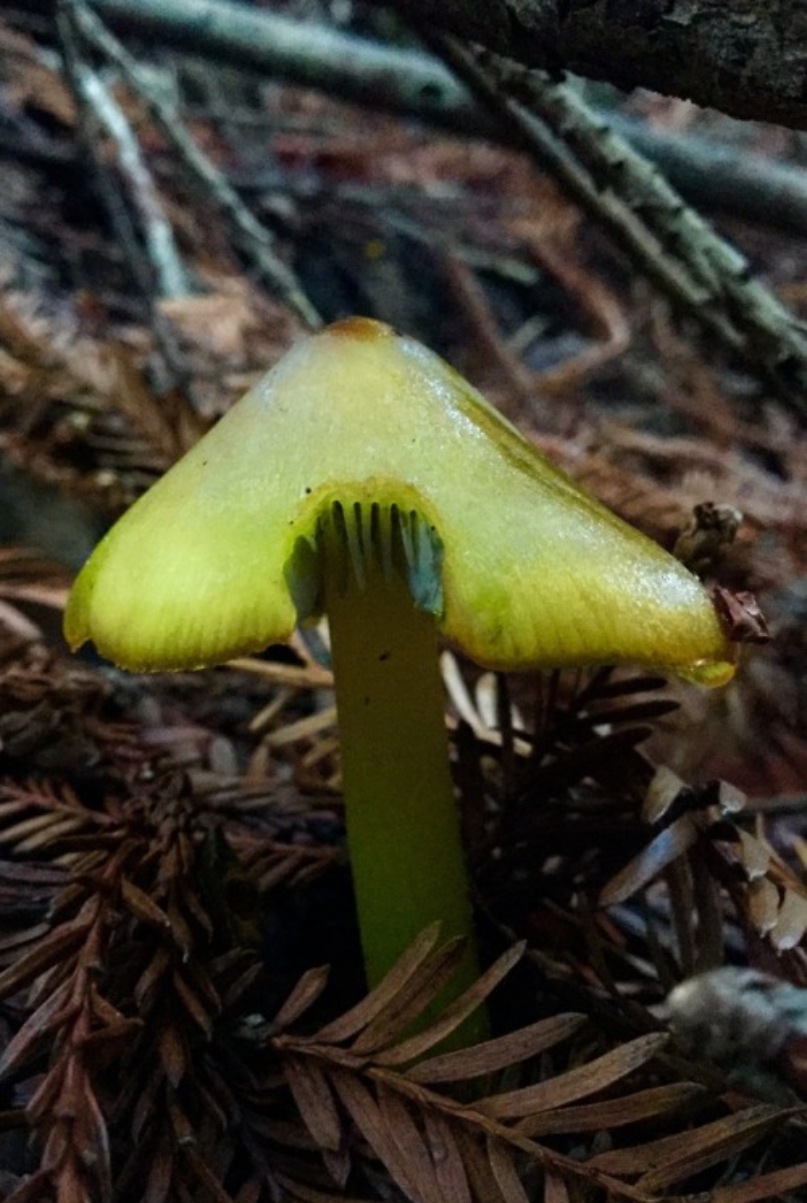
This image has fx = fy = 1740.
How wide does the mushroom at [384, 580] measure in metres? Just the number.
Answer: 0.037
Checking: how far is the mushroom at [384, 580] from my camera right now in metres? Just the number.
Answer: 0.118
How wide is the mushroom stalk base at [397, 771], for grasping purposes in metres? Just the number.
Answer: 0.007
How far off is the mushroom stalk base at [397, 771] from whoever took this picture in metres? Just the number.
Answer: 0.122
